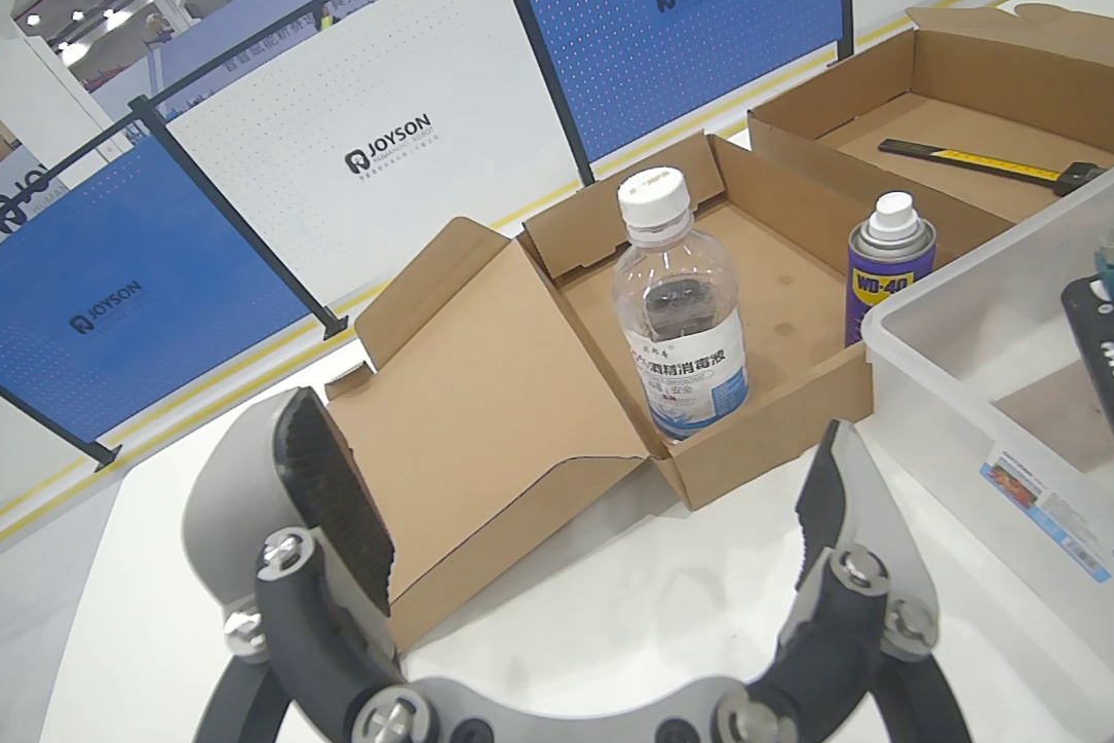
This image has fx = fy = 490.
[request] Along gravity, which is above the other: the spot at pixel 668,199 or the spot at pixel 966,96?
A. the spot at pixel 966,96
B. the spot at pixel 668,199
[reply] B. the spot at pixel 668,199
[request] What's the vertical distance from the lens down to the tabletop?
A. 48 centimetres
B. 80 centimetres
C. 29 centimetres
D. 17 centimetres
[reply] C. 29 centimetres
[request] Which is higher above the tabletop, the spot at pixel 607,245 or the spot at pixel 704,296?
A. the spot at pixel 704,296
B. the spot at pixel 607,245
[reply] A. the spot at pixel 704,296
